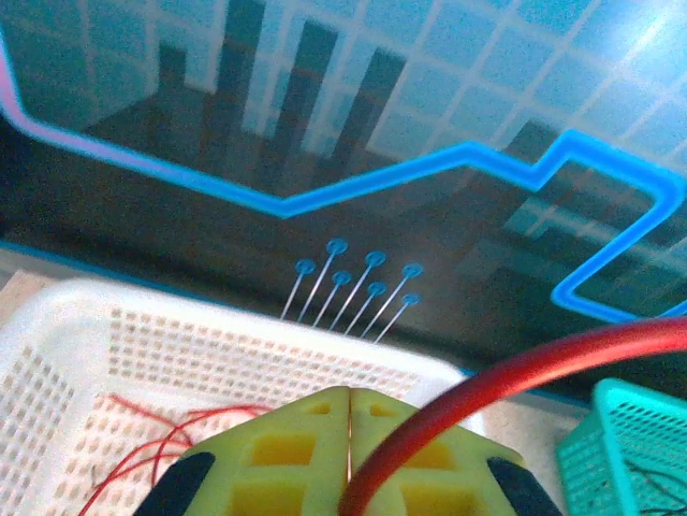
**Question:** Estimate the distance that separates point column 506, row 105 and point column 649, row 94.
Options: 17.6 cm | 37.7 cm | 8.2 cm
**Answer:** 8.2 cm

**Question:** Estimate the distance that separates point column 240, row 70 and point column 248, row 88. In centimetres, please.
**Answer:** 1.2 cm.

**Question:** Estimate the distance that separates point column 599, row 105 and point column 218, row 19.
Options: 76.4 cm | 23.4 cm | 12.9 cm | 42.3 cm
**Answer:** 23.4 cm

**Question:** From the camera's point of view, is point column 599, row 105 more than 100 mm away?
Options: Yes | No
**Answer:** Yes

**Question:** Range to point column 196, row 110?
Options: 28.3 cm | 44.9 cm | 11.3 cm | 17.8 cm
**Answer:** 28.3 cm

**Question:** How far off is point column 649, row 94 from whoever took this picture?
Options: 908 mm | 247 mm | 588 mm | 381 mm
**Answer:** 247 mm

